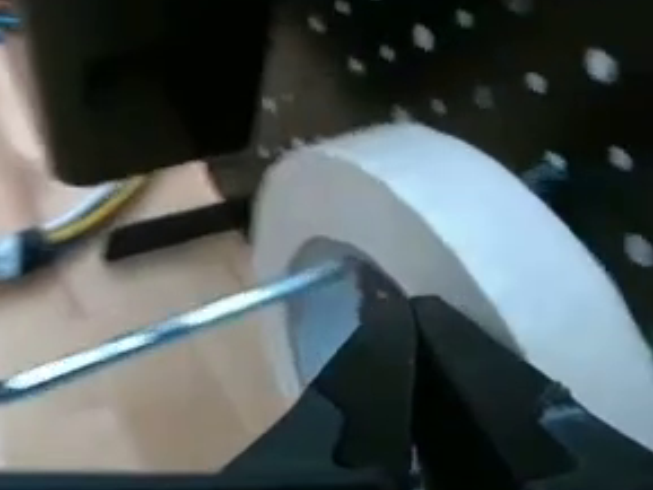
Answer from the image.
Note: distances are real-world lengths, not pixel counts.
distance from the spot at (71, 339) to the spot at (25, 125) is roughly 152 mm
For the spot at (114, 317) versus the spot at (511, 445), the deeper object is the spot at (114, 317).
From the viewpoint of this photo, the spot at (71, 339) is 324 mm away.
